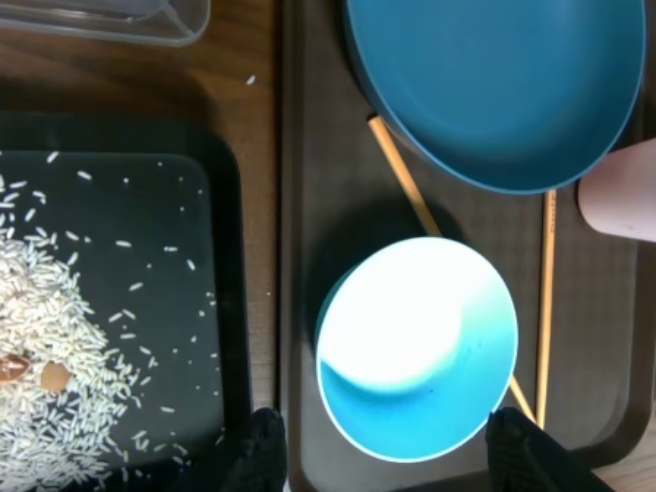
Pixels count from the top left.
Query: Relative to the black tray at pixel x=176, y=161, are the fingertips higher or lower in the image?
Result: lower
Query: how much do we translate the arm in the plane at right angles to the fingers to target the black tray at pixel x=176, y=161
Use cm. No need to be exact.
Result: left 10; up 1
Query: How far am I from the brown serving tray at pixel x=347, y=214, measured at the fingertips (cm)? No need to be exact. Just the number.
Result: 20
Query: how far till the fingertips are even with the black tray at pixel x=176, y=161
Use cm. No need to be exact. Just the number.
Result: 17
